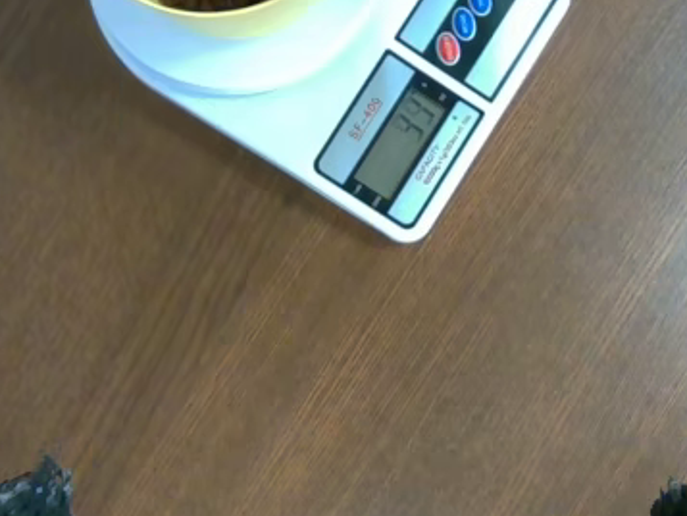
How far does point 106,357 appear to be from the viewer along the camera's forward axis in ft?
1.03

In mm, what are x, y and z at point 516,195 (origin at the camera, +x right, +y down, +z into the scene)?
(86, -31, 308)

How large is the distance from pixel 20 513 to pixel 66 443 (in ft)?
0.83

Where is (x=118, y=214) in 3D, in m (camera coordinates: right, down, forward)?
(-0.114, -0.021, 0.323)

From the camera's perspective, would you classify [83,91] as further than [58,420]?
Yes

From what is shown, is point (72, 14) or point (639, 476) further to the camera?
point (72, 14)

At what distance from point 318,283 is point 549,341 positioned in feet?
0.38

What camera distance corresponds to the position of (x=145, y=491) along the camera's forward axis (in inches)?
11.92

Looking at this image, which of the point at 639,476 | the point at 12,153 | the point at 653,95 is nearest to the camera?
the point at 639,476

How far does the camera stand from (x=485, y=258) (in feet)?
1.00

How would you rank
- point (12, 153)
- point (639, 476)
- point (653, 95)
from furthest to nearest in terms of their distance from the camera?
1. point (12, 153)
2. point (653, 95)
3. point (639, 476)

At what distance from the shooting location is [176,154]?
1.065 feet

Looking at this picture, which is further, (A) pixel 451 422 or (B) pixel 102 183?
(B) pixel 102 183

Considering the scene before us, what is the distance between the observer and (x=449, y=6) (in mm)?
302

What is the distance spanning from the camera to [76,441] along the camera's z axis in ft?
1.01

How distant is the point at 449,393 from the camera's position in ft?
0.98

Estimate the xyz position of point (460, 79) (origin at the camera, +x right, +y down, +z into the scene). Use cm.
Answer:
(5.6, -8.4, 30.0)

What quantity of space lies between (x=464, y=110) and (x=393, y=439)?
16.1 centimetres

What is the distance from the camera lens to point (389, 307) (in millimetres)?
306

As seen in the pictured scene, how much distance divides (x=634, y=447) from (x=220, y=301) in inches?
8.39

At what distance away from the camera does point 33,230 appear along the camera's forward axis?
1.066ft

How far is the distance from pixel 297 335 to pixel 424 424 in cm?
7.5

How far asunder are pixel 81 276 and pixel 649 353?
28.3 centimetres
